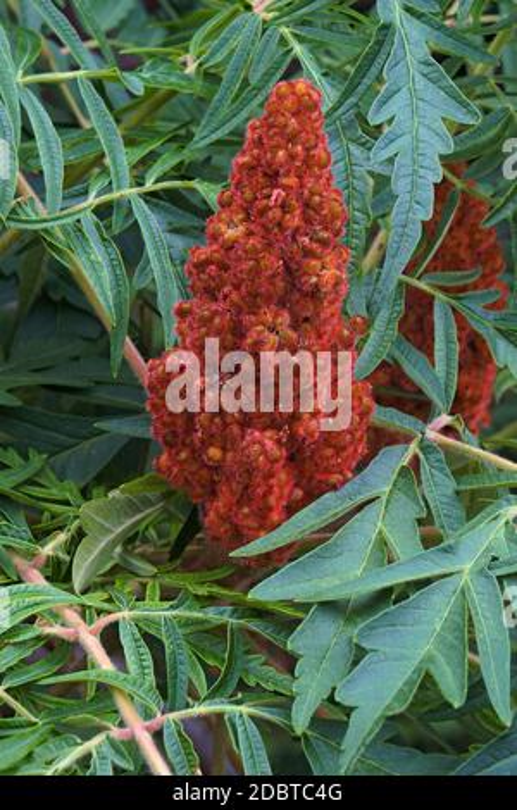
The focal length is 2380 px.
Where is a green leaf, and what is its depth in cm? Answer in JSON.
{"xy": [405, 660], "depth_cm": 76.7}
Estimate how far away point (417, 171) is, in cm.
84.8
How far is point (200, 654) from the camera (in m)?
0.862
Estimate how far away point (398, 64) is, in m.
0.868
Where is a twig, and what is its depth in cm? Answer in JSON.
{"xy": [107, 666], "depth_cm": 81.9}
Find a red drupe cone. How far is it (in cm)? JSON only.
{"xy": [259, 314], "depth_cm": 86.8}
